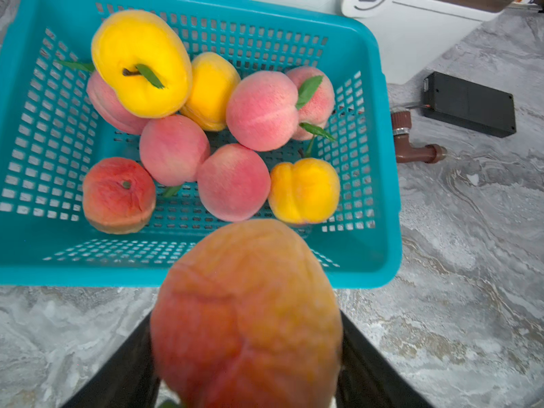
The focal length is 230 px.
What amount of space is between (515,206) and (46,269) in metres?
0.598

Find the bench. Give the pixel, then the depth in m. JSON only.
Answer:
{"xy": [475, 289], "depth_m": 0.359}

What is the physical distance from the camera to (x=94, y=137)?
0.818 feet

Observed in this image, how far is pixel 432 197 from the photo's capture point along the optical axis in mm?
370

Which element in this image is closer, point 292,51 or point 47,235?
point 47,235

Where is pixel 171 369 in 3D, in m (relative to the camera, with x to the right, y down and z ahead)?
(-0.030, 0.046, 0.067)

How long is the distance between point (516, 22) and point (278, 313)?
2.400 ft

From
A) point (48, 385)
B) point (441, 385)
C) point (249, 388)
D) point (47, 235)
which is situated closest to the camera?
point (249, 388)

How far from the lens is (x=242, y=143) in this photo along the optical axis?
232 millimetres

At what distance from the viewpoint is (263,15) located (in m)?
0.232

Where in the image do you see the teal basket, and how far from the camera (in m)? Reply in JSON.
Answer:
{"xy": [152, 273], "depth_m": 0.165}

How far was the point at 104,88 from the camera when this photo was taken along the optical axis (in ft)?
0.681

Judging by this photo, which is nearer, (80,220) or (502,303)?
(80,220)

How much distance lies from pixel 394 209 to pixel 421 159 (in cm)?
18.0

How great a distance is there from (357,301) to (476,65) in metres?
0.455

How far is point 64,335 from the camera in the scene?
0.226 metres

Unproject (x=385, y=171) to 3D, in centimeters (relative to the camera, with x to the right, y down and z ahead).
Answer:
(10.7, -3.0, 23.2)

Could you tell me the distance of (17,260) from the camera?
149mm

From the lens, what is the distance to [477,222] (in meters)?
0.381
